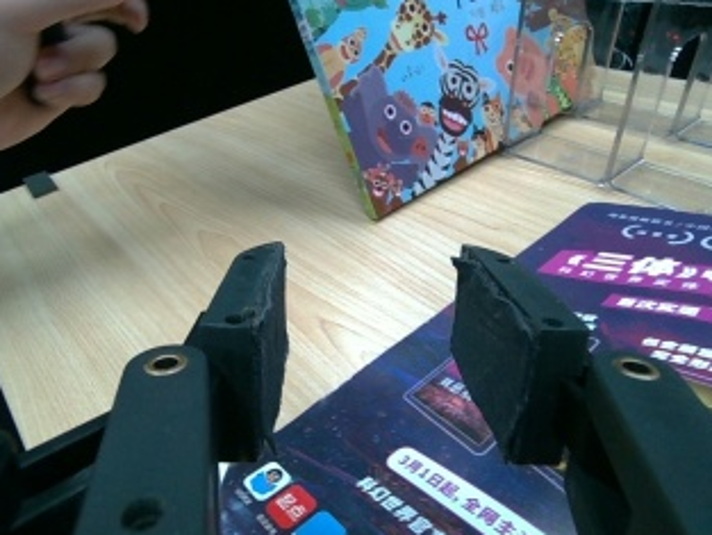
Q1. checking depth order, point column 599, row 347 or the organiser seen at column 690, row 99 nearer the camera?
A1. That would be point column 599, row 347.

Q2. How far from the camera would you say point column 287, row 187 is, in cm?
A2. Estimated at 37.4 centimeters.

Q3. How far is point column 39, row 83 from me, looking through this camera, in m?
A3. About 0.246 meters from the camera.

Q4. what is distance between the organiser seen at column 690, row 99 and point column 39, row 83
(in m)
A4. approx 0.443 meters

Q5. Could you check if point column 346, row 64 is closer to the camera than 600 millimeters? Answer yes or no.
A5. yes

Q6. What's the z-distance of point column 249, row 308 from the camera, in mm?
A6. 80 millimeters, roughly.

